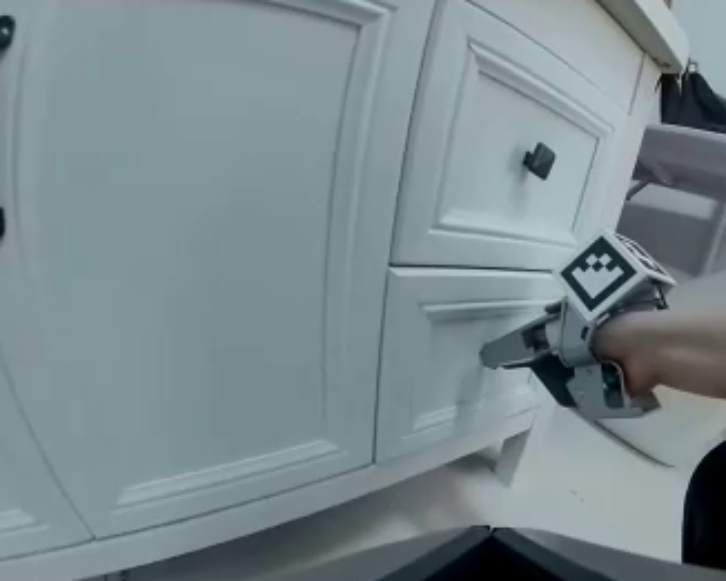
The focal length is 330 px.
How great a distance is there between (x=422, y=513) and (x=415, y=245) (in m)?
0.43

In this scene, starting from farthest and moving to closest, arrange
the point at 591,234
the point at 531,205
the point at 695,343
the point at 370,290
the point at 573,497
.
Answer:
the point at 573,497 > the point at 591,234 > the point at 531,205 > the point at 370,290 > the point at 695,343

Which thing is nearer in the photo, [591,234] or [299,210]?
[299,210]

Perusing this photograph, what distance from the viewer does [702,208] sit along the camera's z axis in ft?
2.76

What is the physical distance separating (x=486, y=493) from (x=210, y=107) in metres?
0.64

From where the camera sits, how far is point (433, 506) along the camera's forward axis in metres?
0.48

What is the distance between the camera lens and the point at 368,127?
0.26 meters

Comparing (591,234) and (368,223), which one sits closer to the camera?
(368,223)

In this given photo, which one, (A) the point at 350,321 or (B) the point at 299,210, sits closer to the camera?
(B) the point at 299,210

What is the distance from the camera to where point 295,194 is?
0.25 meters

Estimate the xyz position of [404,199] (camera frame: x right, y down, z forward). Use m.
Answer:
(0.032, -0.076, 0.285)

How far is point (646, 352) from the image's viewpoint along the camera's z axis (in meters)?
0.20

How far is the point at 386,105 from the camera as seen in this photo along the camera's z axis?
254mm

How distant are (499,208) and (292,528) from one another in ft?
1.68

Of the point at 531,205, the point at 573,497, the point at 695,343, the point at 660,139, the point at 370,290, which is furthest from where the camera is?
the point at 660,139

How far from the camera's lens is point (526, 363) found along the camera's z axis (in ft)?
0.98

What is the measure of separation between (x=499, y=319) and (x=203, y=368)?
299mm

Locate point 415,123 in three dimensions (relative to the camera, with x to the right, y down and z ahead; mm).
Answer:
(35, -135, 266)

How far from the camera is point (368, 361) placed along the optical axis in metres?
0.32

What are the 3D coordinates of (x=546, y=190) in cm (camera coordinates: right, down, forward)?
(19.5, -12.1, 33.9)

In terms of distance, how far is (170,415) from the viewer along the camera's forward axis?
0.856 ft

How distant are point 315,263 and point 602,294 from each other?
232 millimetres

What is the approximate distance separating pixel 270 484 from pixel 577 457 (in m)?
0.65
